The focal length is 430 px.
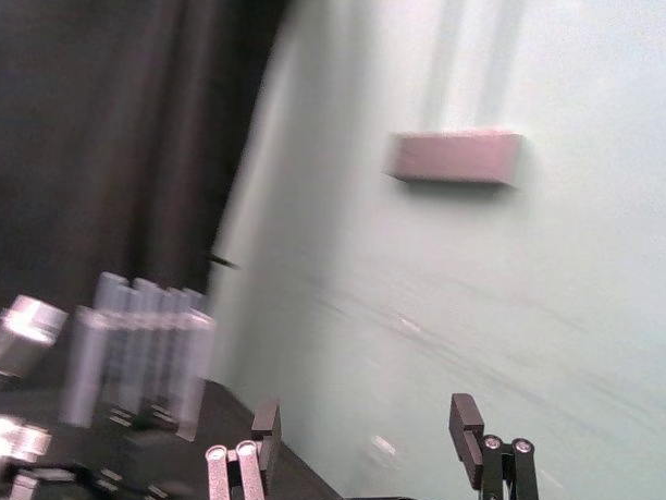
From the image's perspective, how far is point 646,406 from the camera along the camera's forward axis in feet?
1.796

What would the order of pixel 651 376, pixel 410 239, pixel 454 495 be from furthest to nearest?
pixel 410 239 → pixel 454 495 → pixel 651 376

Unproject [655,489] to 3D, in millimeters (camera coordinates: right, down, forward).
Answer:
(410, 304, 526)

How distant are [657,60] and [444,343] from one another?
577 millimetres

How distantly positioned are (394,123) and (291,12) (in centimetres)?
40.9

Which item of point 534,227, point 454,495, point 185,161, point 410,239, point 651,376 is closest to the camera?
point 651,376

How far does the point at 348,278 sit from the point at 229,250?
0.410m

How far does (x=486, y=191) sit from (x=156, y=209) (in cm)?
80.9

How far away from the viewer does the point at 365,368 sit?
1.072m

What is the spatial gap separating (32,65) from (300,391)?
1.086 m

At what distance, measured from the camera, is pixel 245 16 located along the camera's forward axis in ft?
3.469

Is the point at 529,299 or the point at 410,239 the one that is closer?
the point at 529,299

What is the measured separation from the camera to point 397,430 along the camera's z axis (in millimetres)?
944

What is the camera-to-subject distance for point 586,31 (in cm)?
68.4

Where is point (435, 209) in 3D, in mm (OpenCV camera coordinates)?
(225, -88, 935)

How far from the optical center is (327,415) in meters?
1.179

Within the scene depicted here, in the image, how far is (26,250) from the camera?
3.450 feet

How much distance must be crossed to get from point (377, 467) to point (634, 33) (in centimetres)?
96.8

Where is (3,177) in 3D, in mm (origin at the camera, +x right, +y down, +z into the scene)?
(-776, -172, 1019)

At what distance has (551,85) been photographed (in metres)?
0.728

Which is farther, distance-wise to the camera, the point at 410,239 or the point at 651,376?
the point at 410,239

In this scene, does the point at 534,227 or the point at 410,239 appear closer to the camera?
the point at 534,227

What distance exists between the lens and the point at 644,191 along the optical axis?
1.918ft
